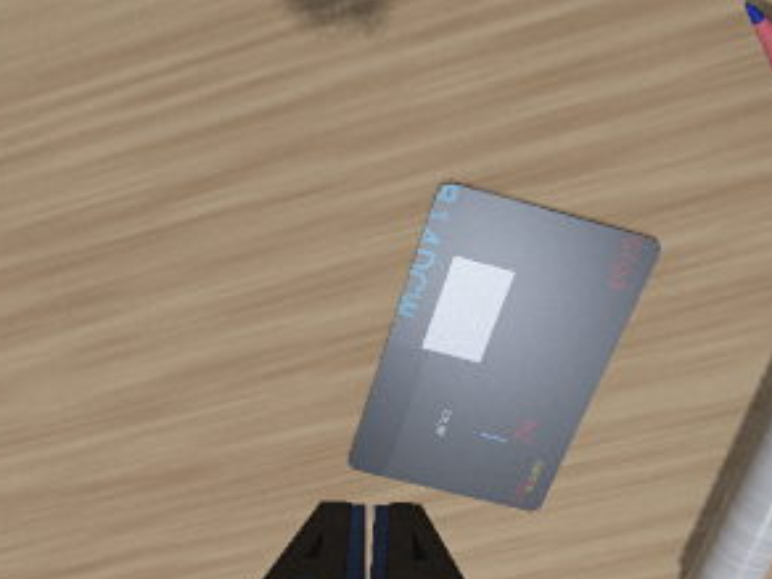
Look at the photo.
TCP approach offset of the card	94 mm
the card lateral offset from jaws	26 mm right
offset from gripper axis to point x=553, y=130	36 mm right and 31 mm up
